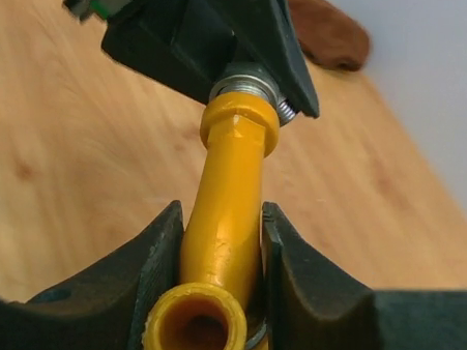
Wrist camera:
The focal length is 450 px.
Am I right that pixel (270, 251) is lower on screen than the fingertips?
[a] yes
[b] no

[a] yes

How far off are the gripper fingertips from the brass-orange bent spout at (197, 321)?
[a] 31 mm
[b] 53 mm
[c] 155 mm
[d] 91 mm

[b] 53 mm

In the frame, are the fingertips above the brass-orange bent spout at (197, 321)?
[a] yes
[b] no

[a] yes

